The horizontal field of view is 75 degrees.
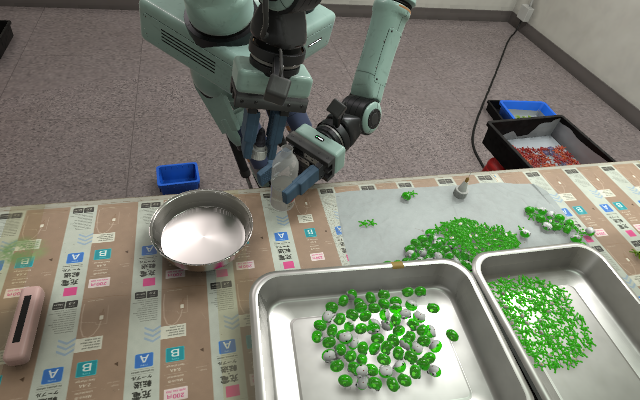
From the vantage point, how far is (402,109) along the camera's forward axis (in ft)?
7.698

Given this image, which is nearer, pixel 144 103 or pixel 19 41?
pixel 144 103

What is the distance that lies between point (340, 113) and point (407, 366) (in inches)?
14.98

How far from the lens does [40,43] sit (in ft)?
7.689

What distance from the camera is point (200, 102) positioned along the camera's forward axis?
2.145 metres

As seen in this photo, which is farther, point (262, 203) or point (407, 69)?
point (407, 69)

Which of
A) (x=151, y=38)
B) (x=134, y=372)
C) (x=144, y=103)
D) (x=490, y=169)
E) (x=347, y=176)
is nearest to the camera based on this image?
(x=134, y=372)

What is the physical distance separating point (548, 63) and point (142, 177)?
2.882 meters

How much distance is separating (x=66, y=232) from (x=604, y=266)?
846mm

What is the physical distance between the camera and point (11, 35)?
91.85 inches

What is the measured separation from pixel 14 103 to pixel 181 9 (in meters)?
1.547

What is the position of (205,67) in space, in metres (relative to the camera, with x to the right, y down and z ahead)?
(-0.246, -0.284, 0.892)

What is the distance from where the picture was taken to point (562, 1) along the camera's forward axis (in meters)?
2.985

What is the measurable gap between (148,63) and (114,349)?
217.5 cm

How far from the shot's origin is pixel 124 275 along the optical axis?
594 mm

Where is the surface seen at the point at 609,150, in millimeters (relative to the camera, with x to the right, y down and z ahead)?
(1617, -276, 2323)

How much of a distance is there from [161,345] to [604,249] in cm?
75.8

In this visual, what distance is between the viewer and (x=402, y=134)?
2.176 metres

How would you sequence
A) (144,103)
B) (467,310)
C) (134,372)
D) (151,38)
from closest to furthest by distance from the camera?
(134,372) < (467,310) < (151,38) < (144,103)

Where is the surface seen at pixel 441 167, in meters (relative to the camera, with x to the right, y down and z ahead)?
(0.591, -0.158, 2.024)

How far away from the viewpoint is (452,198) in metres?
0.796

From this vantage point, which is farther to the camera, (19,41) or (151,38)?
(19,41)

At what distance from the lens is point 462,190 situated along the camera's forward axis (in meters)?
0.788
